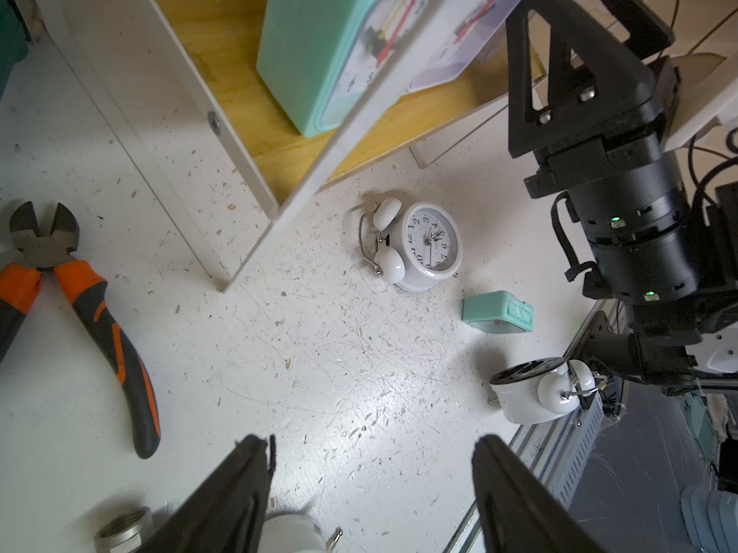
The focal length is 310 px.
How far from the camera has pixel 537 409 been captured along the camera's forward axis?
0.313 metres

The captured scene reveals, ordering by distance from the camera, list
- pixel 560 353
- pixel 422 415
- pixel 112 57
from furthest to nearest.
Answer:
pixel 560 353 → pixel 422 415 → pixel 112 57

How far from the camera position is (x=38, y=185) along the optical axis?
0.196 meters

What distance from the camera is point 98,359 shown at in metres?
0.194

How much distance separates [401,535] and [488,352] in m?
0.212

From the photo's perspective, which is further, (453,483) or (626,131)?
(453,483)

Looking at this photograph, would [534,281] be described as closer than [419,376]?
No

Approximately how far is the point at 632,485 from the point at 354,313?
1.921ft

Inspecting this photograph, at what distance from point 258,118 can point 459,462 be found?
0.354m

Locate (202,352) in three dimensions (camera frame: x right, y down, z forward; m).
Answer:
(-0.120, 0.051, 0.225)

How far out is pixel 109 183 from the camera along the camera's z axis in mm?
216

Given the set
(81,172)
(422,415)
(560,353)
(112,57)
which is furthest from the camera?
(560,353)

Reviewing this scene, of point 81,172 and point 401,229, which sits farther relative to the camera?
point 401,229

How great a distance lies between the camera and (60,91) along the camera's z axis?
8.36 inches

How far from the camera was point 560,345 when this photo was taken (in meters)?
0.490

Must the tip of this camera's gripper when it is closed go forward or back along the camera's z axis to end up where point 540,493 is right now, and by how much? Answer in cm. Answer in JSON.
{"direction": "back", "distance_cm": 2.6}

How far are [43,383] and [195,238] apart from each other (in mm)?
117

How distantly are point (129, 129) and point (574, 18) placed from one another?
289 millimetres

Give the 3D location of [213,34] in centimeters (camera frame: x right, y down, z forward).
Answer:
(-5.6, -8.1, 11.1)

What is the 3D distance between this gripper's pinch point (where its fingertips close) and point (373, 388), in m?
0.204

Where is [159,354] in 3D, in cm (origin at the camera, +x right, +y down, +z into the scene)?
(-14.2, 4.9, 21.1)

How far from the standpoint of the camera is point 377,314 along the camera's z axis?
31.3cm

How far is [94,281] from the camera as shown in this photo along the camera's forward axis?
18.9 cm

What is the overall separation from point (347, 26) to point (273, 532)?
265 millimetres

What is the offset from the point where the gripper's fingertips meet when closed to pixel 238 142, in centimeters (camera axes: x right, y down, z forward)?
(-4.6, -9.3, 1.1)

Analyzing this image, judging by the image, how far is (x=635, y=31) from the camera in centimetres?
17.9

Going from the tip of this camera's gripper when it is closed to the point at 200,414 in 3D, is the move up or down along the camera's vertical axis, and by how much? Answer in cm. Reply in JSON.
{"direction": "down", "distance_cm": 4.0}
